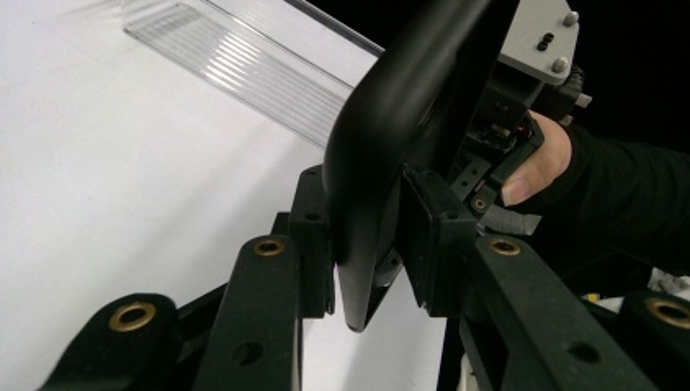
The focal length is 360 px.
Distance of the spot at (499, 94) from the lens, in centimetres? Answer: 18 centimetres.
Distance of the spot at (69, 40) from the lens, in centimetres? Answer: 29 centimetres.
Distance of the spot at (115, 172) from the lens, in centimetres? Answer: 24 centimetres.
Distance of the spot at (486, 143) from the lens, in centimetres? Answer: 20 centimetres.
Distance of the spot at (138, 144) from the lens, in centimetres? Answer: 26 centimetres.
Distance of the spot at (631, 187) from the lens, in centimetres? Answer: 29 centimetres.
